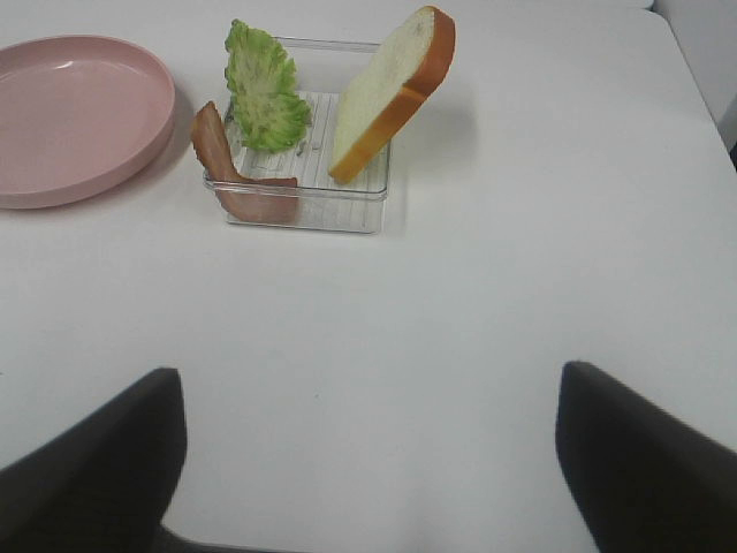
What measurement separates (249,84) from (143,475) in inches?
16.59

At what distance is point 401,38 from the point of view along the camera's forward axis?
1.426 ft

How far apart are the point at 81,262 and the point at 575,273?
1.173 feet

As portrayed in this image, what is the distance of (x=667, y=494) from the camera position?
8.6 cm

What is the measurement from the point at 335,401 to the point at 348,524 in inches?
2.76

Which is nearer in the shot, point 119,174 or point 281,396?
point 281,396

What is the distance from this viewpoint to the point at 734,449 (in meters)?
0.083

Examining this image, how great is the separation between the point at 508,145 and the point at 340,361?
25.1cm

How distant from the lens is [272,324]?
0.389 metres

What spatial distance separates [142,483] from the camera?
0.323ft

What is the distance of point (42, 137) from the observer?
48.8 centimetres

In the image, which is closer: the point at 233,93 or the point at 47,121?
the point at 233,93

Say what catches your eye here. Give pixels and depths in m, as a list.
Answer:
- lettuce [266,86]: 0.503 m

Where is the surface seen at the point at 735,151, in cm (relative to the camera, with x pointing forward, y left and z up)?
(52.6, -33.3, 9.3)

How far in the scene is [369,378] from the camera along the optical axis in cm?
36.5

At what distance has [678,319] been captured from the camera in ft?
1.296

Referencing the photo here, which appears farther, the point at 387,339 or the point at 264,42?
the point at 264,42

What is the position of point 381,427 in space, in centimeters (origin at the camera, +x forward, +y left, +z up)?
(34.6, -0.8, -10.4)
